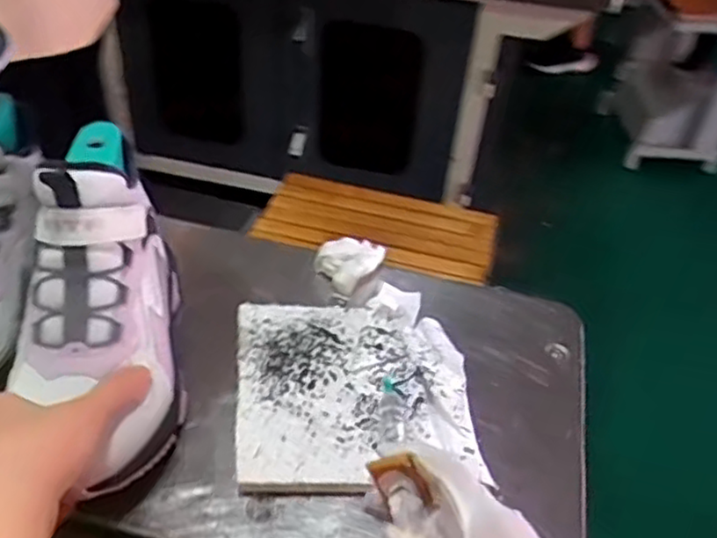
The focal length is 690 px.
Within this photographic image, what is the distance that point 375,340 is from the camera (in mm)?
519

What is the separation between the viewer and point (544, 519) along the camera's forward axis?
0.457 meters

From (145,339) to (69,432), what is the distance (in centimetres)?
10.7

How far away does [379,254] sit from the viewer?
606 millimetres

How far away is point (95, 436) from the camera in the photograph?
366mm

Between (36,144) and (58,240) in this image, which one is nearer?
(58,240)

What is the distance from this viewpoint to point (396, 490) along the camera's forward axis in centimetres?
40.6

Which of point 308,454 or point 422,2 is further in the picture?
point 422,2

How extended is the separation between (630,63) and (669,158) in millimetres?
358

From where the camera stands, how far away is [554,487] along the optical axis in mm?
475

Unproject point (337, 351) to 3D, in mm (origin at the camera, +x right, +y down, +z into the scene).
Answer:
(-16, 61, 519)

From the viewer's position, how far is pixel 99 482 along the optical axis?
388 millimetres

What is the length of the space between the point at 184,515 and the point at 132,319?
12.8 centimetres

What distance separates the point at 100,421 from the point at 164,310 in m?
0.116

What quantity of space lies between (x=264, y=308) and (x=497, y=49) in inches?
48.36

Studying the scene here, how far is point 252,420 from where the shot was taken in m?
0.464

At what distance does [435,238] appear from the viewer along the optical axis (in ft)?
3.658

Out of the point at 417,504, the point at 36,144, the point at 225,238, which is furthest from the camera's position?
the point at 225,238

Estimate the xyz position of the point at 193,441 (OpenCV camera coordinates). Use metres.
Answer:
(-0.112, 0.117, 0.467)

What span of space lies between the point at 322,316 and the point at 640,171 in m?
2.045

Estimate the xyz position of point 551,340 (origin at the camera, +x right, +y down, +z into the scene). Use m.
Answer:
(0.154, 0.058, 0.565)

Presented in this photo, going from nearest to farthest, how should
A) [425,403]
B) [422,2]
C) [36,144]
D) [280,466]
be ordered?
[280,466], [425,403], [36,144], [422,2]

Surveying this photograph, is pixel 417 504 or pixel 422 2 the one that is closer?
pixel 417 504
